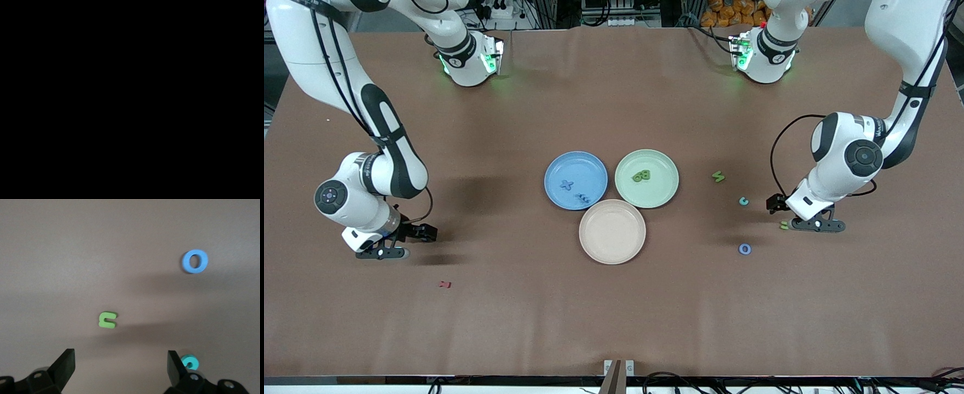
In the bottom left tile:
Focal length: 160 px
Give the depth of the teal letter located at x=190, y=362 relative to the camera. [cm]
23.9 centimeters.
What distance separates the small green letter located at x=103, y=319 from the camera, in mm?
235 millimeters.
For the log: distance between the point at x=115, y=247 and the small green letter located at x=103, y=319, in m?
0.106 meters.
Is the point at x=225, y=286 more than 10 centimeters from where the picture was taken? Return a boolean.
True
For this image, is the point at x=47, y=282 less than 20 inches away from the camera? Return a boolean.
True
